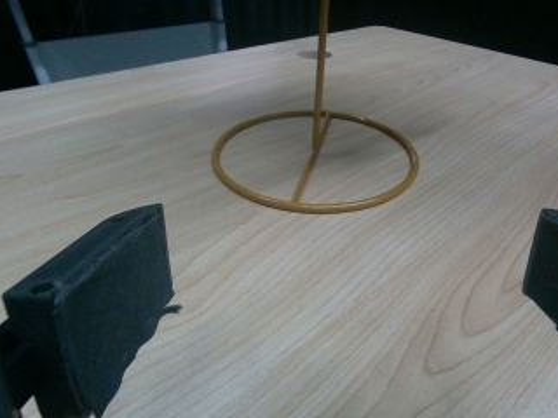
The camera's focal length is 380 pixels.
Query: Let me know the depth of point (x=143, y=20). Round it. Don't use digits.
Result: one hundred seventy-nine centimetres
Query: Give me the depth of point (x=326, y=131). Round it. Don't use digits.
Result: thirty-four centimetres
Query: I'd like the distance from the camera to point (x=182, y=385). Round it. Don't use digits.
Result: fifteen centimetres
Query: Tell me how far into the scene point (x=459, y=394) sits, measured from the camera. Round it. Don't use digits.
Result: fourteen centimetres
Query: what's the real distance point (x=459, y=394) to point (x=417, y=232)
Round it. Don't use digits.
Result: ten centimetres
